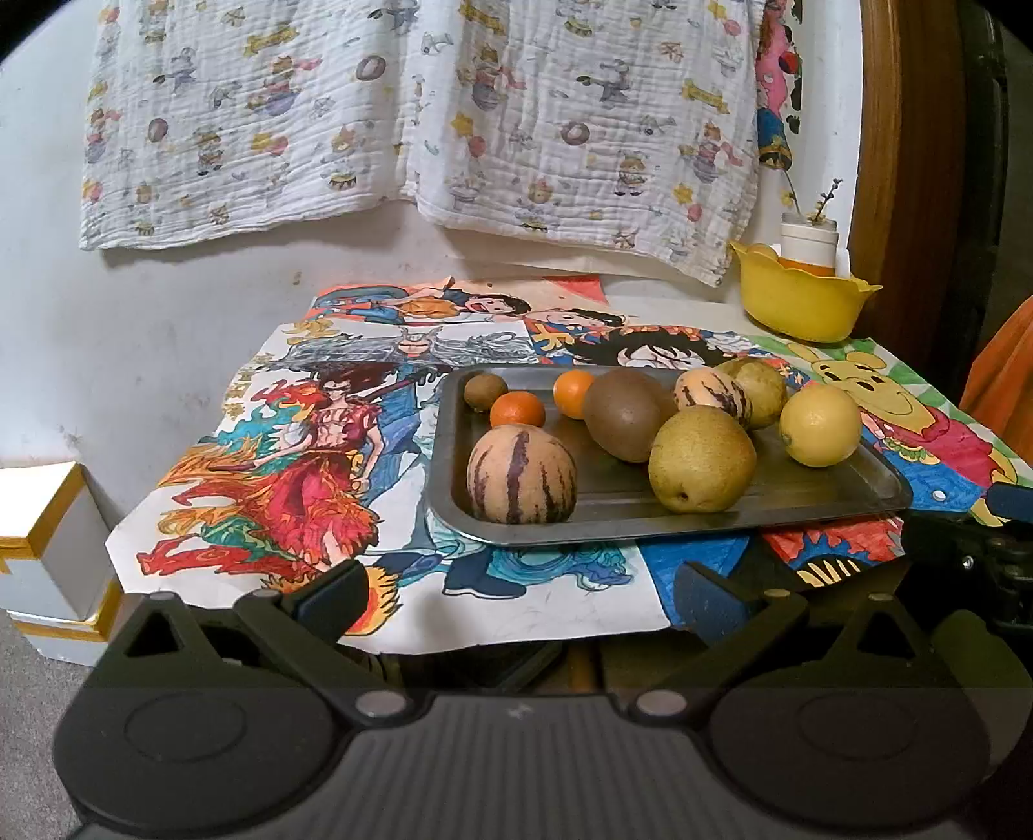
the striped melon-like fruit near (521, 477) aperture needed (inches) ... 1.9
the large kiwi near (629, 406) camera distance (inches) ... 10.3
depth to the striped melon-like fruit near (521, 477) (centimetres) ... 20.2
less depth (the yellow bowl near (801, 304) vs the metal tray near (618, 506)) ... metal tray
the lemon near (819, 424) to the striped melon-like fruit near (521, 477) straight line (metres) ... 0.200
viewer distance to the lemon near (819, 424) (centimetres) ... 26.1
